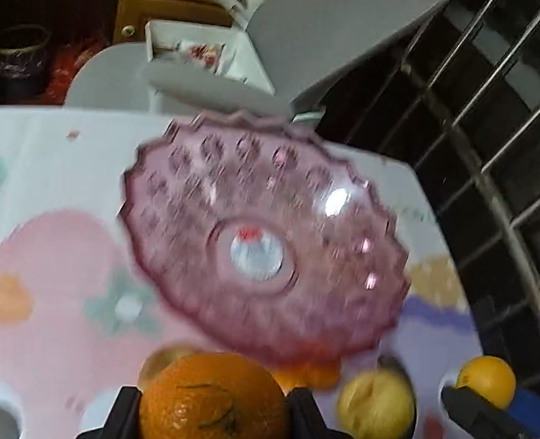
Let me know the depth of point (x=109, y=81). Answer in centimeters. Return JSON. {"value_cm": 81.3}
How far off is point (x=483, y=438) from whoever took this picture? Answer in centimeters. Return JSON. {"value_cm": 14.4}
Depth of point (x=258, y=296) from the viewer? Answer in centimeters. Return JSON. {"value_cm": 37.2}
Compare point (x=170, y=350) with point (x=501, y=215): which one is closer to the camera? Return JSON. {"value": "point (x=170, y=350)"}
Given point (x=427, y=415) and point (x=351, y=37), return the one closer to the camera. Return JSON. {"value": "point (x=427, y=415)"}
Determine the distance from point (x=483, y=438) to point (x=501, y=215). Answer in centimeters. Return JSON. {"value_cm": 53.9}
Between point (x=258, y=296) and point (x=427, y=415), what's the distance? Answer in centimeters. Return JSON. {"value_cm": 22.7}
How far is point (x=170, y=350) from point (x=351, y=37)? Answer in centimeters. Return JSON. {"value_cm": 57.2}
